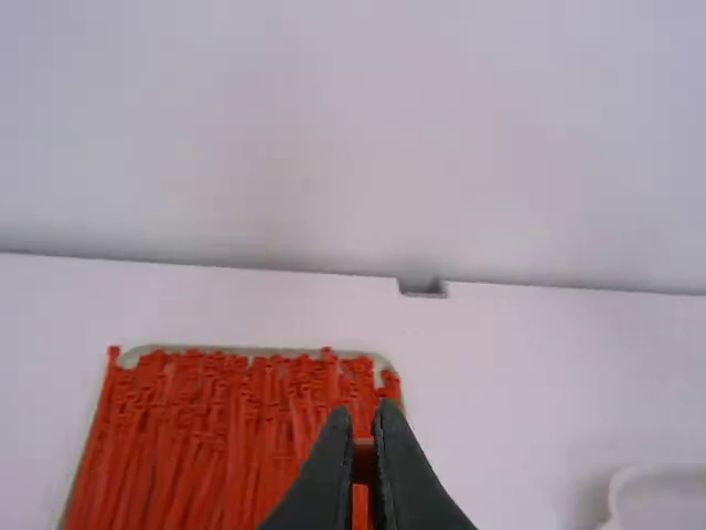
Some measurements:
1. Next, the distance between the spot at pixel [474, 481] and the spot at pixel [134, 458]. I need it in m.
About 0.282 m
2. Next, the distance between the spot at pixel [319, 453] and the spot at pixel [243, 364]. I need it in m.
About 0.350 m
3. Next, the distance between the spot at pixel [400, 235] and the spot at pixel [546, 387]. I need it in m.
About 0.240 m
4. What depth does the camera see the spot at pixel [243, 364] at in m?
About 0.399 m
5. Is the camera more than 0.3 m away from the spot at pixel [400, 235]? (yes/no)
Yes
6. Camera distance of the spot at pixel [447, 57] in m?
About 0.397 m
7. is the spot at pixel [474, 481] nearer to camera compared to the spot at pixel [546, 387]
(yes/no)
Yes
8. Which has the larger distance to the camera, the spot at pixel [319, 453] or the spot at pixel [134, 458]?
The spot at pixel [134, 458]
